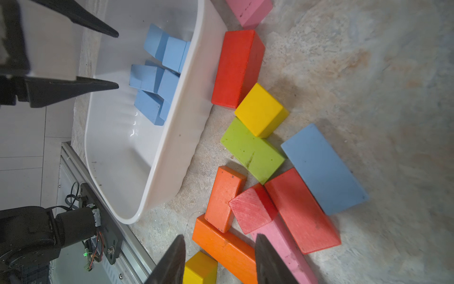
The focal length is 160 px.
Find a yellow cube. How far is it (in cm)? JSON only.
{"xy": [260, 113], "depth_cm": 12.9}
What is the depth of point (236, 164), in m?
0.175
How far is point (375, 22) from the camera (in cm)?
11.2
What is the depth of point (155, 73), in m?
0.197
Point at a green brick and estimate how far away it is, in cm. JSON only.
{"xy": [251, 149], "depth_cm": 15.0}
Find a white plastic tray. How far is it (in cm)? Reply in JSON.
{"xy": [139, 155], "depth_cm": 26.9}
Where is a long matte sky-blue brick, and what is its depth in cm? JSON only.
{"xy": [338, 191], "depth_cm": 11.6}
